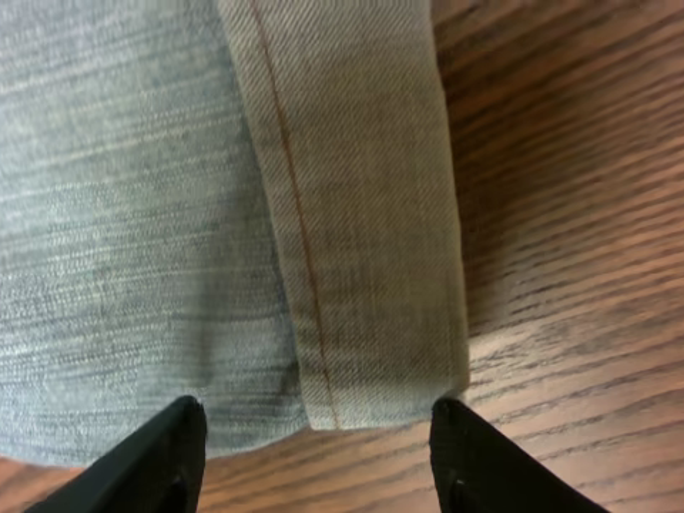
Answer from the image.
The cuff @ (355, 214): less than 2in from camera? (yes/no) no
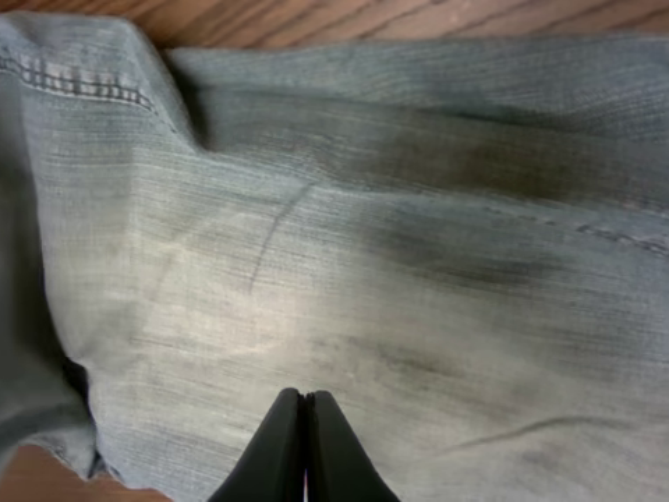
Pixel (347, 442): less than 1.8in from camera? (yes/no) no
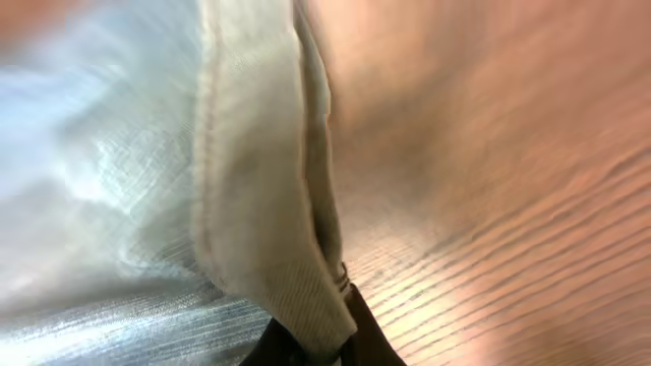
Pixel (113, 154): less than 10in from camera? (yes/no) yes
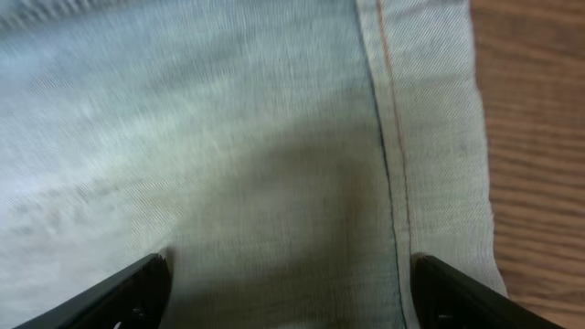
Pixel (548, 177): less than 9.3in from camera? (yes/no) yes
